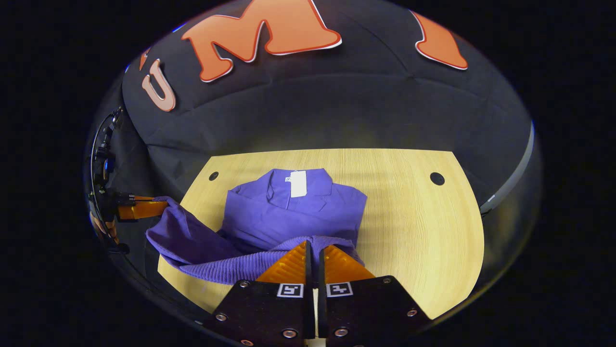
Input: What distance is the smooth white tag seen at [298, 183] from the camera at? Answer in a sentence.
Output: Relative to the camera, the smooth white tag seen at [298, 183] sits at a depth of 43.5 centimetres.
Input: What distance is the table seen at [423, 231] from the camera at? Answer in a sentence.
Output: Relative to the camera, the table seen at [423, 231] sits at a depth of 27.2 centimetres.
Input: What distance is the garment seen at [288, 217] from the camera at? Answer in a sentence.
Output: Relative to the camera, the garment seen at [288, 217] sits at a depth of 35.6 centimetres.
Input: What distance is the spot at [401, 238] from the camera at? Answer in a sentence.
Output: Relative to the camera, the spot at [401, 238] sits at a depth of 27.9 centimetres.
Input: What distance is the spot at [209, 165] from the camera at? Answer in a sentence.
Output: Relative to the camera, the spot at [209, 165] sits at a depth of 62.9 centimetres.
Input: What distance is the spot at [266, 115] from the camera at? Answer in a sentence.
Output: Relative to the camera, the spot at [266, 115] sits at a depth of 39.2 centimetres.
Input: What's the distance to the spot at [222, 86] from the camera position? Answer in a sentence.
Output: The spot at [222, 86] has a depth from the camera of 28.3 centimetres.
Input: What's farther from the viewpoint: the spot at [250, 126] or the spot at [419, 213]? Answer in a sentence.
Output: Between the spot at [250, 126] and the spot at [419, 213], the object deeper in the scene is the spot at [250, 126].
